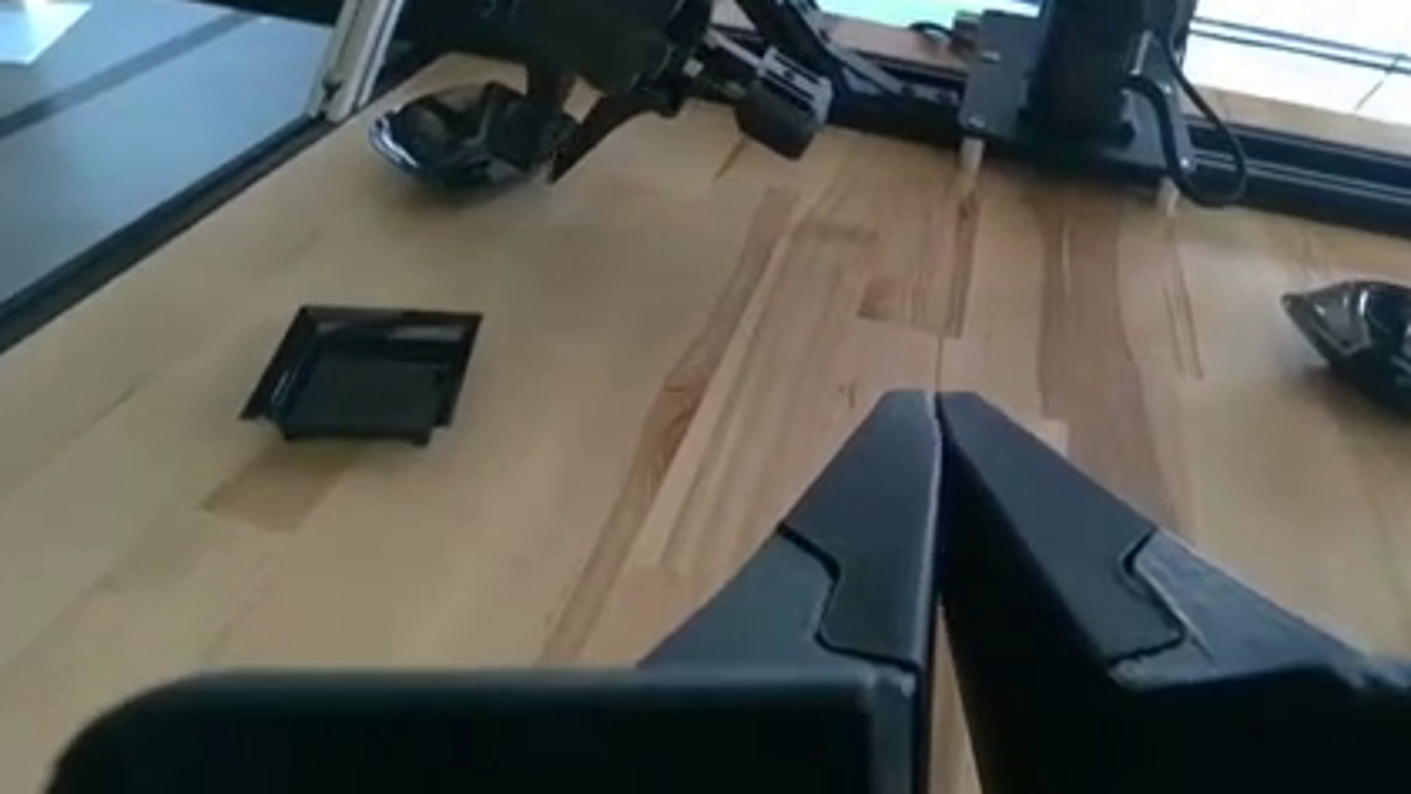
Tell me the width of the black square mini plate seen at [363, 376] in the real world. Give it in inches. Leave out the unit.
2.4
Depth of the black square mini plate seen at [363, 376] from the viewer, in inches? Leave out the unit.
14.3
